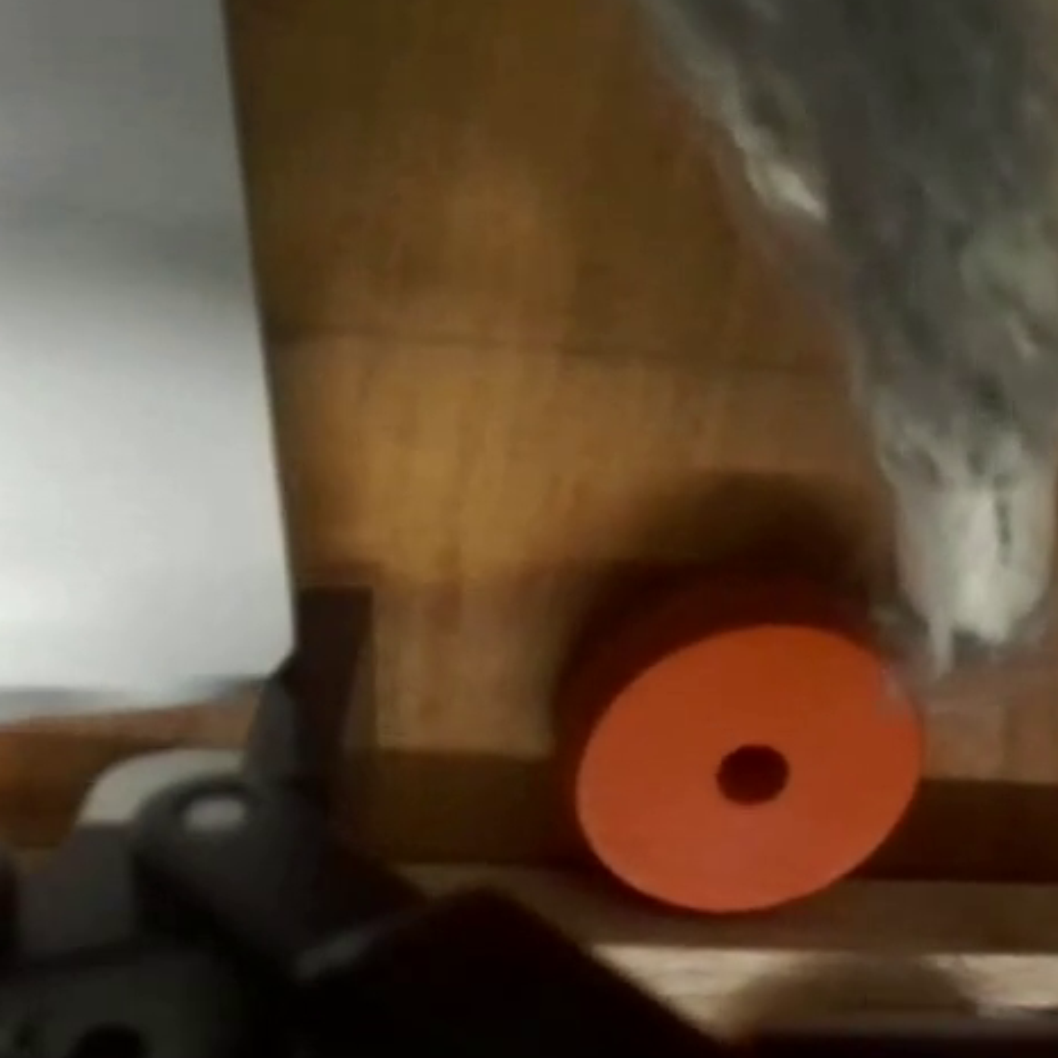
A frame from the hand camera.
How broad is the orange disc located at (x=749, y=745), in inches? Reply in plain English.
It's about 1.3 in across.
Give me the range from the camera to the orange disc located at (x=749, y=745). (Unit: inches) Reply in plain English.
It's 6.6 in away.
